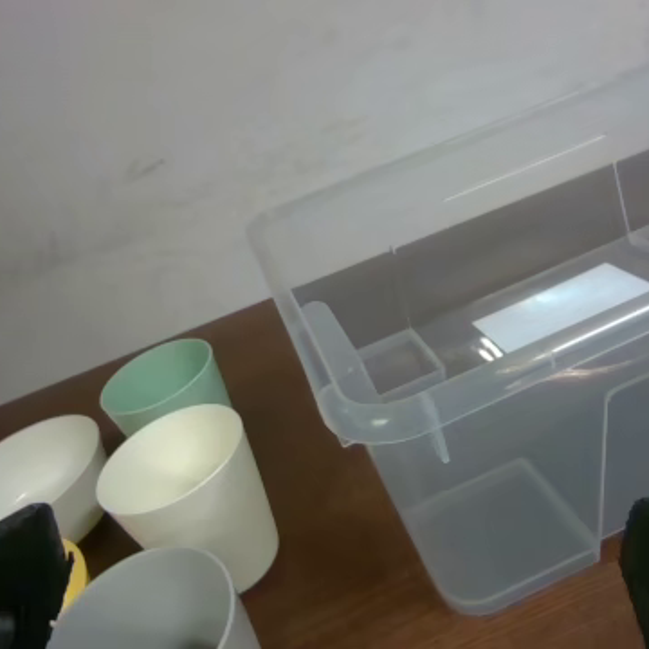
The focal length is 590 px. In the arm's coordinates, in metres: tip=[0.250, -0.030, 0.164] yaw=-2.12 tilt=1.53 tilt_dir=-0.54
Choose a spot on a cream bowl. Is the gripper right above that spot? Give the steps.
Cream bowl: at (42, 467)
Spot straight below the gripper: below the image
Offset right in the image ≈ -0.290 m
Offset up in the image ≈ 0.269 m
Image right, in the arm's axes = (cos(yaw), sin(yaw)) = (cos(-2.12), sin(-2.12)) = (-0.522, -0.853)
Image up, in the arm's axes = (-sin(yaw), cos(yaw)) = (0.853, -0.522)
Move = offset right × image right + offset up × image up = -0.290 × (-0.522, -0.853) + 0.269 × (0.853, -0.522) = (0.381, 0.107) m
New position = tip + move = (0.250, -0.030) + (0.381, 0.107) = (0.631, 0.077) m
Distance to move = √(0.381² + 0.107²) = 0.396 m
Lined up (within 0.02 m)? 0.396 ≥ 0.02, so no
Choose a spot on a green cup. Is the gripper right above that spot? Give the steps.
Green cup: at (154, 381)
Spot straight below the gripper: below the image
Offset right in the image ≈ -0.171 m
Offset up in the image ≈ 0.267 m
Image right, in the arm's axes = (cos(yaw), sin(yaw)) = (cos(-2.12), sin(-2.12)) = (-0.522, -0.853)
Image up, in the arm's axes = (-sin(yaw), cos(yaw)) = (0.853, -0.522)
Move = offset right × image right + offset up × image up = -0.171 × (-0.522, -0.853) + 0.267 × (0.853, -0.522) = (0.317, 0.006) m
New position = tip + move = (0.250, -0.030) + (0.317, 0.006) = (0.567, -0.024) m
Distance to move = √(0.317² + 0.006²) = 0.317 m
Lined up (within 0.02 m)? 0.317 ≥ 0.02, so no
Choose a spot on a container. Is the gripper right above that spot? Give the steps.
Container: at (541, 303)
Spot straight below the gripper: below the image
Offset right in the image ≈ 0.105 m
Offset up in the image ≈ 0.338 m
Image right, in the arm's axes = (cos(yaw), sin(yaw)) = (cos(-2.12), sin(-2.12)) = (-0.522, -0.853)
Image up, in the arm's axes = (-sin(yaw), cos(yaw)) = (0.853, -0.522)
Move = offset right × image right + offset up × image up = 0.105 × (-0.522, -0.853) + 0.338 × (0.853, -0.522) = (0.234, -0.266) m
New position = tip + move = (0.250, -0.030) + (0.234, -0.266) = (0.484, -0.296) m
Distance to move = √(0.234² + (-0.266)²) = 0.354 m
Lined up (within 0.02 m)? 0.354 ≥ 0.02, so no
